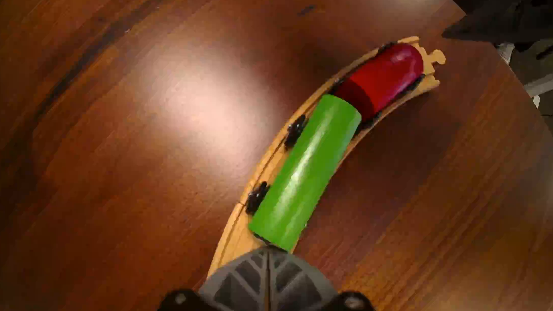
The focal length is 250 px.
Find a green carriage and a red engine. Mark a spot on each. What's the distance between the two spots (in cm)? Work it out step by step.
Green carriage: pixel (306, 170), depth ≈ 10.8 cm
Red engine: pixel (383, 79), depth ≈ 11.4 cm
Difference across the image ≈ 5.9 cm
Depth difference = 11.4 − 10.8 = 0.6 cm
Straight-line distance = √(difference across the image² + depth difference²) = √(5.9² + 0.6²) = 5.9 cm
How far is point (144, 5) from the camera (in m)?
0.15
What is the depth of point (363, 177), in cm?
15.6
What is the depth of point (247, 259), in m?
0.11
